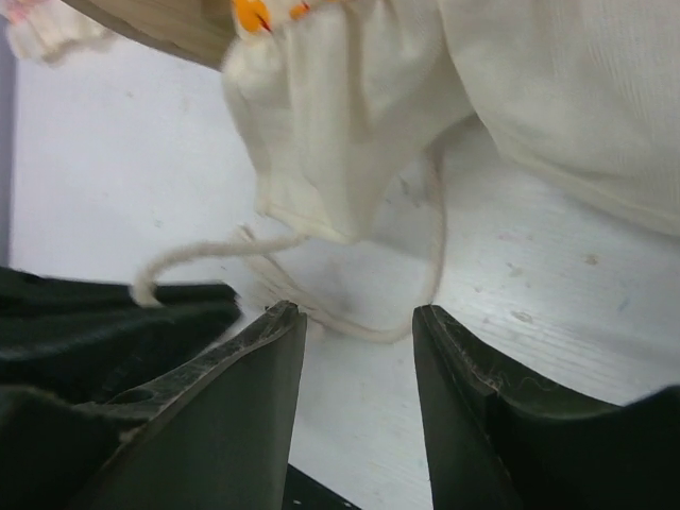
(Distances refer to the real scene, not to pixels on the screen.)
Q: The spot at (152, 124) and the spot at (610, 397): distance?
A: Around 39.0 cm
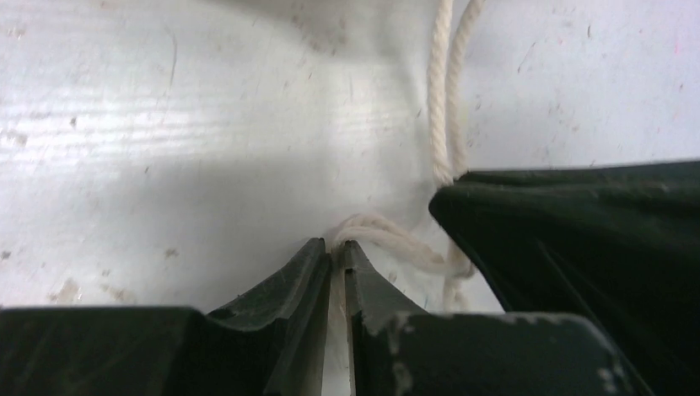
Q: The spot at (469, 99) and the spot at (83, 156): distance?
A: Around 16.5 cm
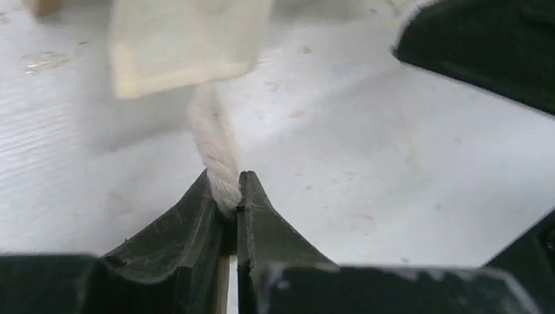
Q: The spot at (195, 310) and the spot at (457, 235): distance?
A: Around 31.1 cm
